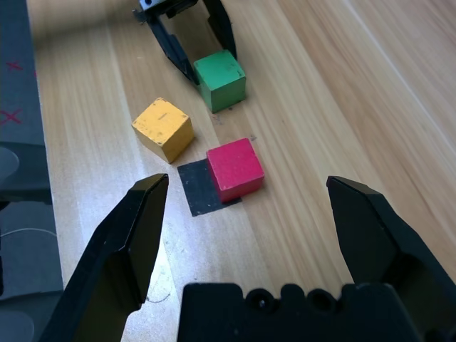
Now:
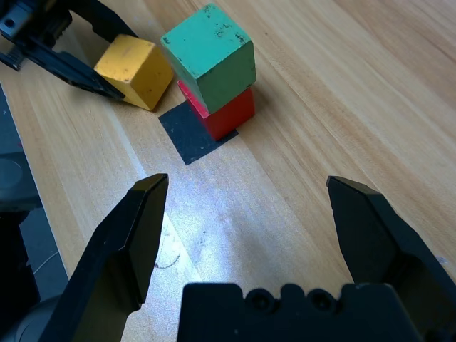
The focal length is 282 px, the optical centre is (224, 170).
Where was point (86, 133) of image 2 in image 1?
[110, 162]
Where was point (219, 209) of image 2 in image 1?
[212, 262]
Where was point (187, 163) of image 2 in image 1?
[193, 215]
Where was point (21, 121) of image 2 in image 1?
[51, 133]
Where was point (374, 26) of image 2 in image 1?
[366, 142]
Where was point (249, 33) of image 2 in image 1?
[269, 116]
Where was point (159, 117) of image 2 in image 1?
[178, 167]
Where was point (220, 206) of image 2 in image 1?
[213, 260]
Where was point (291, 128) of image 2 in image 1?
[285, 209]
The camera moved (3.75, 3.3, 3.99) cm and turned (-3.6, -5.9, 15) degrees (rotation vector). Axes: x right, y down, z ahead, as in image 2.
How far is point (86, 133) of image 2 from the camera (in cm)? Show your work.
Match in image 1: (110, 162)
Lens distortion: small
Without the rotation = (110, 162) rotated by (3.6, 5.9, -15) degrees = (142, 170)
Parallax in x = 142 - 86 = 56 px
Pixels from centre = 142 - 224 = -82 px
Depth = (focal length * move right - pixels from centre * move ahead) / parallax = (282 * 3.75 - (-82) * 3.99) / 56 = (1057.5 - (-327.18)) / 56 = 1384.68 / 56 = 24.7 cm
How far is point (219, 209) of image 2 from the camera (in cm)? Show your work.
Match in image 1: (212, 262)
Lens distortion: small
Without the rotation = (212, 262) rotated by (3.6, 5.9, -15) degrees = (262, 240)
Parallax in x = 262 - 219 = 43 px
Pixels from centre = 262 - 224 = 38 px
Depth = (focal length * move right - pixels from centre * move ahead) / parallax = (282 * 3.75 - 38 * 3.99) / 43 = (1057.5 - 151.62) / 43 = 905.88 / 43 = 21.1 cm
